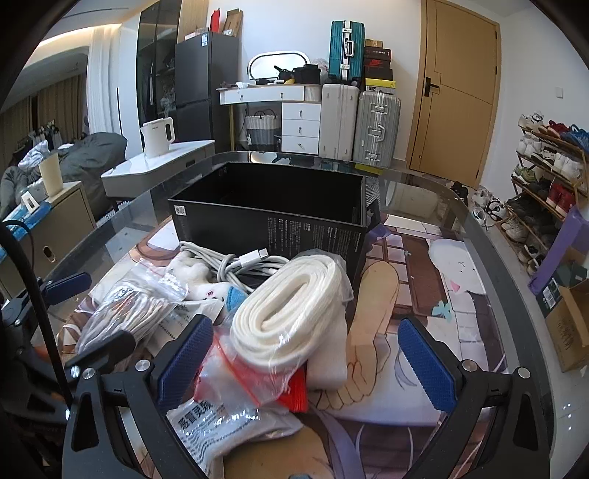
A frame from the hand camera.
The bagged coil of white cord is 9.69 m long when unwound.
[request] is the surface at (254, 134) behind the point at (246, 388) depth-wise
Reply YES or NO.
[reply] YES.
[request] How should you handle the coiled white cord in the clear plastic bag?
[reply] Grip the bag firmly around the coil rather than by its loose plastic, so that it doesn't tear or slip.
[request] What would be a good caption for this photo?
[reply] A robot gripper reaches over a cluttered table with bagged cords and an open black box in a lived-in room.
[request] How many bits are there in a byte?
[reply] Eight
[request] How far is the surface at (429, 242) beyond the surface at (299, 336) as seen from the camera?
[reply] 0.172 m.
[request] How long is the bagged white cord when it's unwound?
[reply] 9.69 m
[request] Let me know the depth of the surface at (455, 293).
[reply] 0.207 m.
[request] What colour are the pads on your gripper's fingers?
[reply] Dark blue
